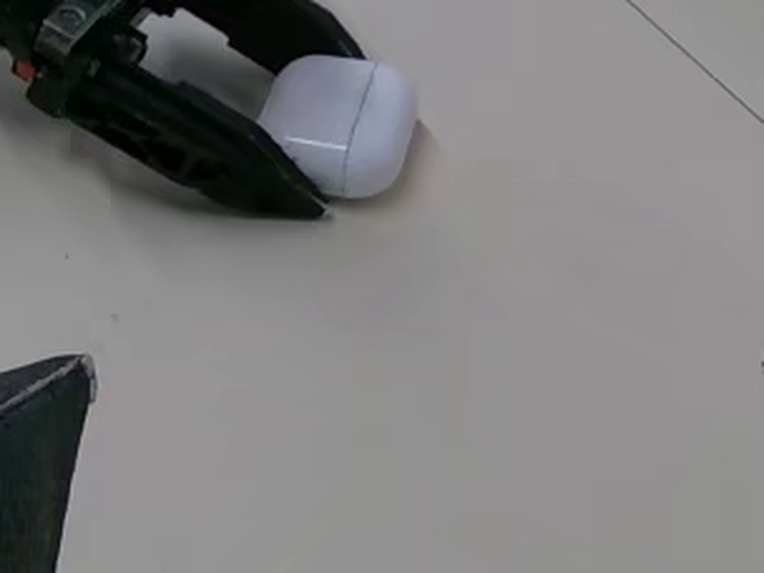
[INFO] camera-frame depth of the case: 307 mm
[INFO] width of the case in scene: 48 mm
